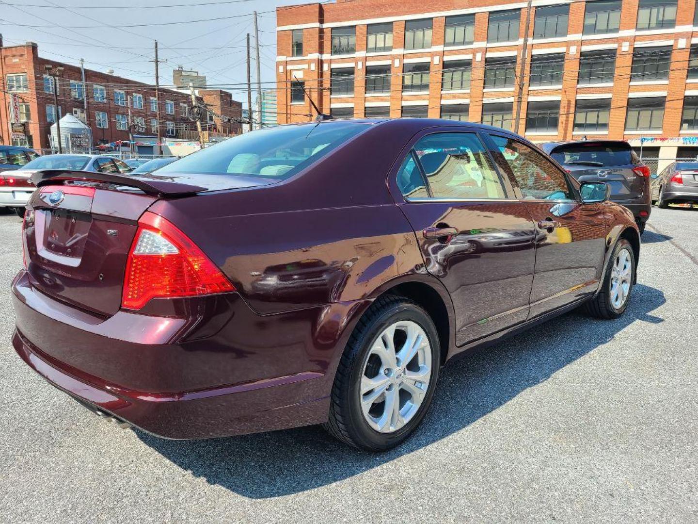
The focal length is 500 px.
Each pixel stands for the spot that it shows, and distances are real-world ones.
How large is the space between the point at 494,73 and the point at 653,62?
12011 mm

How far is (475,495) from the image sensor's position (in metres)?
2.08

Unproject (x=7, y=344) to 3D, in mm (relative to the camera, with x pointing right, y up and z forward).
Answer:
(-2499, -602, 3668)

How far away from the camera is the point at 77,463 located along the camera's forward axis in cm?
226

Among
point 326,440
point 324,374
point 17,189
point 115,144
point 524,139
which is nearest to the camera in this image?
point 324,374

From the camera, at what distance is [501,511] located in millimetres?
1984

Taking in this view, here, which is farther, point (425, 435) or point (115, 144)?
point (115, 144)

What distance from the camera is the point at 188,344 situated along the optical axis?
5.69ft

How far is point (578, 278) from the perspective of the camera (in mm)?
3762

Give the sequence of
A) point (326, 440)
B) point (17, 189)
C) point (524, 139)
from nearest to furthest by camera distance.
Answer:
point (326, 440) → point (524, 139) → point (17, 189)

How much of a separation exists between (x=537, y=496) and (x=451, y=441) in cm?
51

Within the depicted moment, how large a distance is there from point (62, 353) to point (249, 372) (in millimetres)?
818

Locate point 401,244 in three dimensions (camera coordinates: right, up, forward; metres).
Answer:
(0.24, 0.08, 2.31)

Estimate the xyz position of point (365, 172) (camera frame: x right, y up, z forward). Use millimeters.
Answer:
(78, 417, 2348)

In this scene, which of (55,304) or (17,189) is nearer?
(55,304)

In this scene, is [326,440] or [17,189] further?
[17,189]

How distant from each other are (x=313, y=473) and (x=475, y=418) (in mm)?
983

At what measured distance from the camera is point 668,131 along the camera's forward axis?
128 feet

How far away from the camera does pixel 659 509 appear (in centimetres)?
201

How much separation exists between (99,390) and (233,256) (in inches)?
29.1

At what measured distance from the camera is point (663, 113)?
129 ft

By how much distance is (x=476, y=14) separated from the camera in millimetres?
43469

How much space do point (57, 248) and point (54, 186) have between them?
1.00 ft
